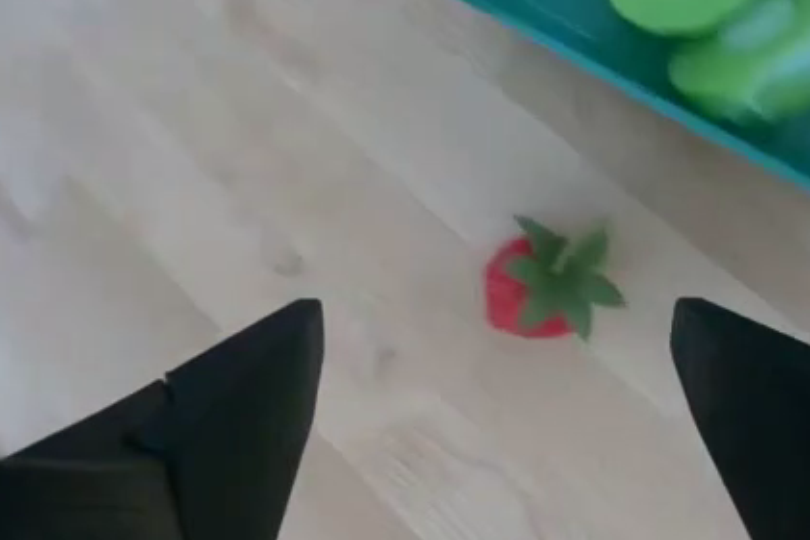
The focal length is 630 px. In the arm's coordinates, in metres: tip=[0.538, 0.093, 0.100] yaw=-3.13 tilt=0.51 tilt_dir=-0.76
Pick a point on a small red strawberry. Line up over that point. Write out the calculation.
Small red strawberry: pixel (545, 283)
Going straight down, the gripper lands at: (574, 293)
Offset right in the image ≈ -0.008 m
Offset up in the image ≈ 0.003 m
Image right, in the arm's axes = (cos(yaw), sin(yaw)) = (cos(-3.13), sin(-3.13)) = (-1.000, -0.012)
Image up, in the arm's axes = (-sin(yaw), cos(yaw)) = (0.012, -1.000)
Move = offset right × image right + offset up × image up = -0.008 × (-1.000, -0.012) + 0.003 × (0.012, -1.000) = (0.008, -0.003) m
Goal = tip + move = (0.538, 0.093) + (0.008, -0.003) = (0.546, 0.090) m
Distance to move = √(0.008² + (-0.003)²) = 0.009 m
Lined up before the move (within 0.02 m)? 0.009 < 0.02, so yes
